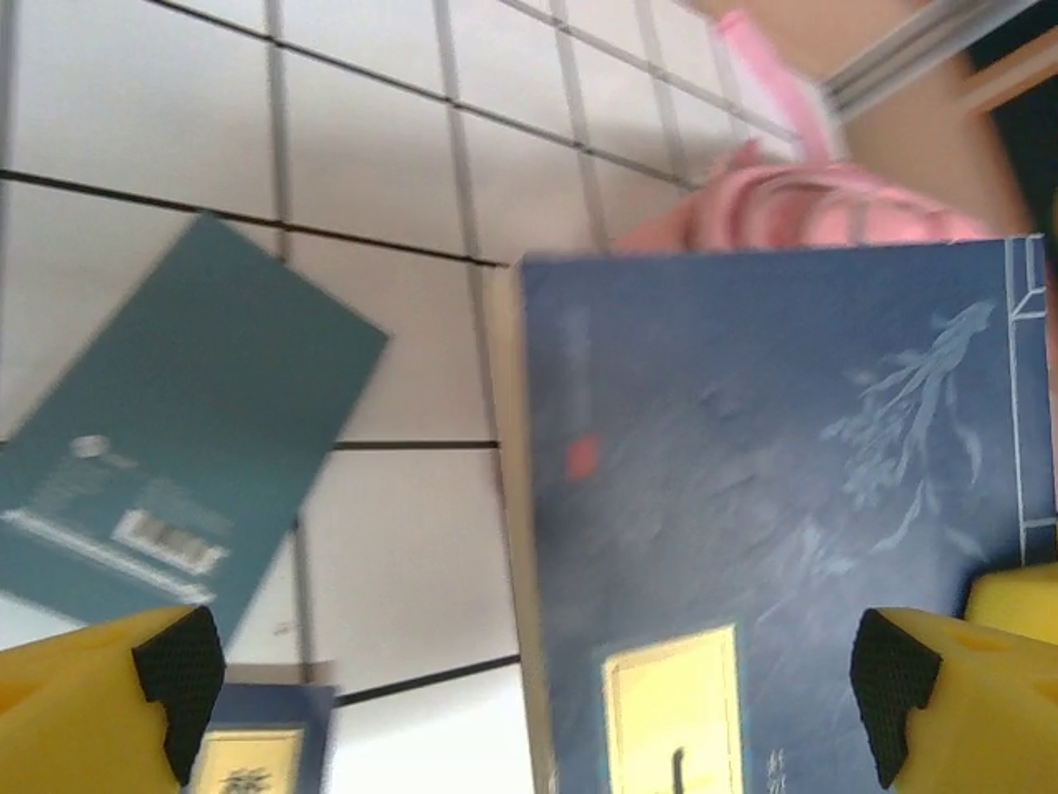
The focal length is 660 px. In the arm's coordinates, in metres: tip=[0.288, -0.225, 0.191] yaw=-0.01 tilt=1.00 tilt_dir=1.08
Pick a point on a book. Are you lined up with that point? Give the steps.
Book: pixel (156, 478)
Where the gripper would land, going straight down: (230, 649)
Error right in the image ≈ -0.036 m
Error up in the image ≈ 0.054 m
Image right, in the arm's axes = (cos(yaw), sin(yaw)) = (cos(-0.01), sin(-0.01)) = (1.000, -0.010)
Image up, in the arm's axes = (-sin(yaw), cos(yaw)) = (0.010, 1.000)
Move = error right × image right + error up × image up = -0.036 × (1.000, -0.010) + 0.054 × (0.010, 1.000) = (-0.035, 0.054) m
Target = tip + move = (0.288, -0.225) + (-0.035, 0.054) = (0.253, -0.171) m
Length of the move = √((-0.035)² + 0.054²) = 0.064 m
Lined up (within 0.02 m)? 0.064 ≥ 0.02, so no
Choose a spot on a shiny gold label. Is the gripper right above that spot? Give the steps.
Shiny gold label: pixel (673, 731)
Where the gripper would land, going straight down: (230, 649)
Error right in the image ≈ 0.053 m
Error up in the image ≈ -0.016 m
Image right, in the arm's axes = (cos(yaw), sin(yaw)) = (cos(-0.01), sin(-0.01)) = (1.000, -0.010)
Image up, in the arm's axes = (-sin(yaw), cos(yaw)) = (0.010, 1.000)
Move = error right × image right + error up × image up = 0.053 × (1.000, -0.010) + (-0.016) × (0.010, 1.000) = (0.053, -0.017) m
Target = tip + move = (0.288, -0.225) + (0.053, -0.017) = (0.341, -0.242) m
Length of the move = √(0.053² + (-0.017)²) = 0.056 m
Lined up (within 0.02 m)? 0.056 ≥ 0.02, so no
